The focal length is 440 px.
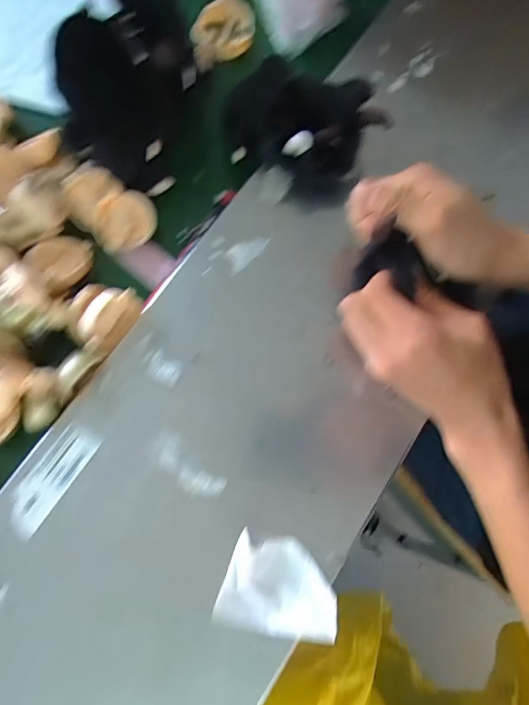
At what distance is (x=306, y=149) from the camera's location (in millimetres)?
364

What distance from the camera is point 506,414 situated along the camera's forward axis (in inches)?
11.89

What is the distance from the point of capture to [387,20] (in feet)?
1.536

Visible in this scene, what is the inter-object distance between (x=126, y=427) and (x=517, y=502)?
286mm

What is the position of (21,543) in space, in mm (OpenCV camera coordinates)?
(-178, 140, 323)

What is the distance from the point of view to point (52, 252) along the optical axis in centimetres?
39.2

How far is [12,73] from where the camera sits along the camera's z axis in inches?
17.18

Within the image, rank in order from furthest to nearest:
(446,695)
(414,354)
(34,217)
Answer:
(446,695) → (34,217) → (414,354)

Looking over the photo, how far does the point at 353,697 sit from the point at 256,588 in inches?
8.67

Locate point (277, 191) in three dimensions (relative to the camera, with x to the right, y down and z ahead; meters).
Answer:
(0.012, -0.145, 0.397)

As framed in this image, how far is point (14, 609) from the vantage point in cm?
32.1

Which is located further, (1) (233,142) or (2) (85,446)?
(1) (233,142)

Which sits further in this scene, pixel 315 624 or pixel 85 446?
pixel 85 446

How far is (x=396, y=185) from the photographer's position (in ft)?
1.007

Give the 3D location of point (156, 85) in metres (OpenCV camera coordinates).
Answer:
(-0.092, -0.227, 0.373)

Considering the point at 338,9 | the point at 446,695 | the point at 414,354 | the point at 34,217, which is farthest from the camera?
the point at 446,695

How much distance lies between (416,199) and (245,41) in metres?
0.290

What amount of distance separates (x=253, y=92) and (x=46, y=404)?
0.300m

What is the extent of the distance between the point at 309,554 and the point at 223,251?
0.254 meters

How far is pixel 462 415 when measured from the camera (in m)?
0.311

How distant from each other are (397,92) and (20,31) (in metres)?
0.394

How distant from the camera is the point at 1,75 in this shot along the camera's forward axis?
0.442 meters
